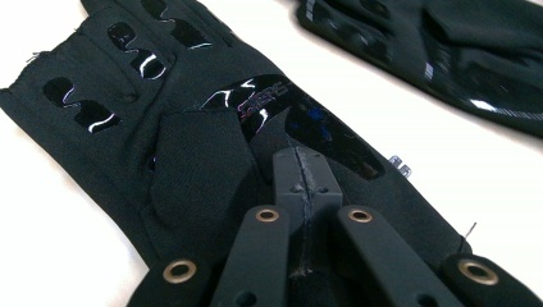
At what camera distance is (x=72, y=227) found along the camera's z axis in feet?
0.336

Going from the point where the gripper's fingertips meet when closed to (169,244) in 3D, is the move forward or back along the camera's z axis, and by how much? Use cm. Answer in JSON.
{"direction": "back", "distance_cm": 2.8}

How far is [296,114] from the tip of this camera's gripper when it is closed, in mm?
25

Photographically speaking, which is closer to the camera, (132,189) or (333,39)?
(132,189)

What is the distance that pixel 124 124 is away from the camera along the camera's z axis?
10.2 centimetres

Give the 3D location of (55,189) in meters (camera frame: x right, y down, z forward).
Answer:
(-0.083, 0.014, 0.107)

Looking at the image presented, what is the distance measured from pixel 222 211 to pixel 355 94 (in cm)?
9.9

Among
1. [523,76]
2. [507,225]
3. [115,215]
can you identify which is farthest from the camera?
[523,76]

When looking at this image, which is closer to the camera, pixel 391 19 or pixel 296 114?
pixel 296 114

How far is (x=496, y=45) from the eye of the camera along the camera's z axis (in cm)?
17.8

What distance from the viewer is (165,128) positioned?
106 mm

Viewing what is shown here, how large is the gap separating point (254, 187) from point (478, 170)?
4.80 inches

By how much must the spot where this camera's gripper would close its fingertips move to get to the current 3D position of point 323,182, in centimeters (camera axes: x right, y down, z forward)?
(0.6, 0.1, -2.9)

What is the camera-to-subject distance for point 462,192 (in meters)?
0.136

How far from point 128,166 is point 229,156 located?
0.113 ft

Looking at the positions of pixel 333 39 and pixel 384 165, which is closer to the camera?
pixel 384 165

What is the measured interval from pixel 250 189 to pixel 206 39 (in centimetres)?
8.6

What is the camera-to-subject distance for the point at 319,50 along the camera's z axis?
0.516 feet

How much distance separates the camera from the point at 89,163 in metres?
0.092

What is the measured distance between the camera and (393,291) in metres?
0.049

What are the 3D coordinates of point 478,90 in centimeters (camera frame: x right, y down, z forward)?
(12.0, -3.7, 16.0)

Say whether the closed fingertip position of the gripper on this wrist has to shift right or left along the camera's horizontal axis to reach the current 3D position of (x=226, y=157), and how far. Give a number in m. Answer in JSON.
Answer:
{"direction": "left", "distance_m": 0.026}

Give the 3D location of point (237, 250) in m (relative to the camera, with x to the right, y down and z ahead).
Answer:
(-0.007, 0.021, 0.060)

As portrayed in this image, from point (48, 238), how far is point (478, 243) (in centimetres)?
17.8

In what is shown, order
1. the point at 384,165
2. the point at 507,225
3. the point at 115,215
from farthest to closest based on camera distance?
the point at 507,225, the point at 384,165, the point at 115,215

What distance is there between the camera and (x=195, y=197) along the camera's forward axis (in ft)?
0.300

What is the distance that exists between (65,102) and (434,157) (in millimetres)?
164
